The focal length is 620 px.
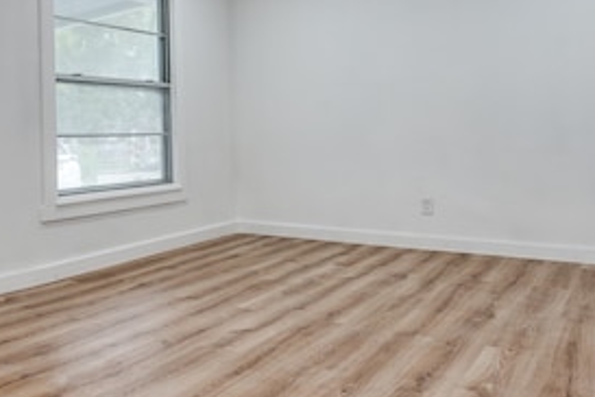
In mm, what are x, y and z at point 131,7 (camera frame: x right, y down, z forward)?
(-1289, -1493, 4610)

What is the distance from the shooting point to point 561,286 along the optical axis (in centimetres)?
406

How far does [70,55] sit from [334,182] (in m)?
2.46

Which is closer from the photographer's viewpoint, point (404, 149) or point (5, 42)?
point (5, 42)

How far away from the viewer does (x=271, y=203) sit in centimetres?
569

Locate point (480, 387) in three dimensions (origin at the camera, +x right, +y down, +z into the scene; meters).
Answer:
(0.60, 0.64, 2.44)

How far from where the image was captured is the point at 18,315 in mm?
2969

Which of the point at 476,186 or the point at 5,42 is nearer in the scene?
the point at 5,42

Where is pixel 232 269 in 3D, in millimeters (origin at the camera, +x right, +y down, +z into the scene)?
(-462, 466, 4216)

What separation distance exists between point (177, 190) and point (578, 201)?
280 cm

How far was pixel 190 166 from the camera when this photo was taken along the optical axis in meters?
5.19

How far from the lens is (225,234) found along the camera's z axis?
562cm

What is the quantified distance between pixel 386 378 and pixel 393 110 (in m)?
3.06

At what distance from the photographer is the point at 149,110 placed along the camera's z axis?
484cm

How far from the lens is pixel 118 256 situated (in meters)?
4.30

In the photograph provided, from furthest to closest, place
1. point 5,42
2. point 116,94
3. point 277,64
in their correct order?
point 277,64
point 116,94
point 5,42

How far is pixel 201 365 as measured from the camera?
96.2 inches

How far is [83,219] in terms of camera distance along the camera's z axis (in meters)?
4.02

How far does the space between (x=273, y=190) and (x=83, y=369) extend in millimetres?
3479

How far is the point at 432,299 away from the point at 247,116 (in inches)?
106

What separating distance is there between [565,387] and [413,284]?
1500mm

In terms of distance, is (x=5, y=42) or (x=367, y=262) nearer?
(x=5, y=42)

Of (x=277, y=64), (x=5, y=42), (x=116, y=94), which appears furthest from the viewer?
(x=277, y=64)
